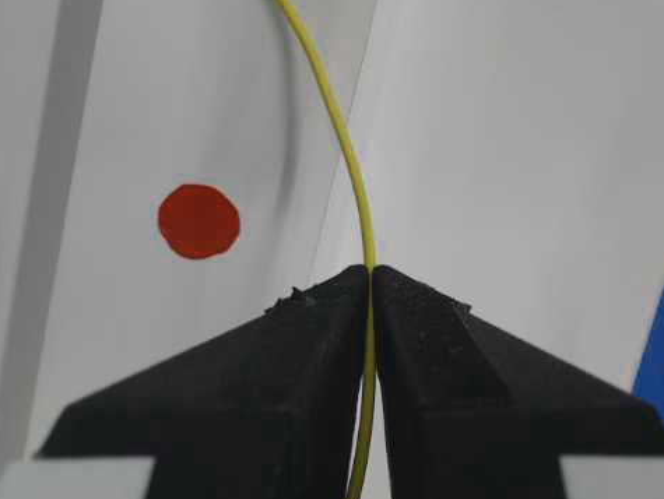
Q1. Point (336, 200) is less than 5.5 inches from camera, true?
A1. No

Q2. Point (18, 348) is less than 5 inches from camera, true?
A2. No

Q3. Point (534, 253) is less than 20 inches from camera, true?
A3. Yes

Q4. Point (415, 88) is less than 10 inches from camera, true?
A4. Yes

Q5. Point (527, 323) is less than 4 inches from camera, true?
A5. No

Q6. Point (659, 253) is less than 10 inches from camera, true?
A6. Yes

